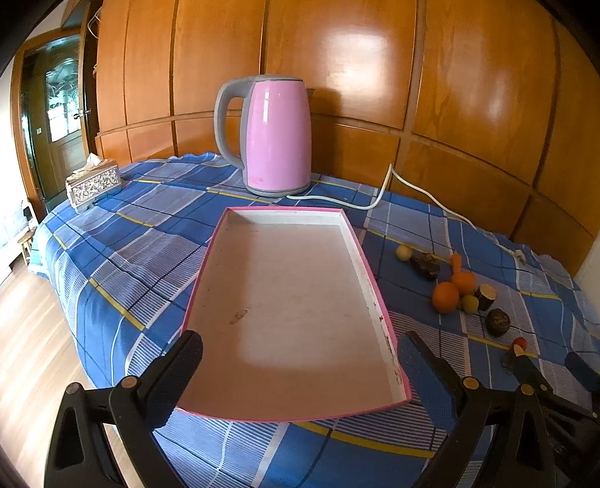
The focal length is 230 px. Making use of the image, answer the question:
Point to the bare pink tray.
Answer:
[371,269]

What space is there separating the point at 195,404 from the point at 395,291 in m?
0.25

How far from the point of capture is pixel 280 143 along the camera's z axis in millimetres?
397

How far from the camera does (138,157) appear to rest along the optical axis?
2.702ft

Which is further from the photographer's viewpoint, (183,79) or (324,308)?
(183,79)

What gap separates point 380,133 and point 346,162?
115mm

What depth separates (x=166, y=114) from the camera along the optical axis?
25.90 inches

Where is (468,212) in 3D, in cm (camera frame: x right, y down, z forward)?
(42.8, -8.9, 47.9)

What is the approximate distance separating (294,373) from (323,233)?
22.0 cm

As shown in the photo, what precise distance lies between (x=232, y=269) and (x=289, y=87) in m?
0.32

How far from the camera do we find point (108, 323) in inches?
7.75

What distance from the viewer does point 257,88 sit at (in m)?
0.34

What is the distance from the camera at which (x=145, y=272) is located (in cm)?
25.9

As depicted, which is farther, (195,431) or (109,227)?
(109,227)

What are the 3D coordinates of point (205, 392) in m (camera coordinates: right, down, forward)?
(-0.079, 0.121, 0.154)

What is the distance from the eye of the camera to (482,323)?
23.5 cm

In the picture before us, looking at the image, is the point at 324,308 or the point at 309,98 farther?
the point at 309,98

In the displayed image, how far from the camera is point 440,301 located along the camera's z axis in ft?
0.78
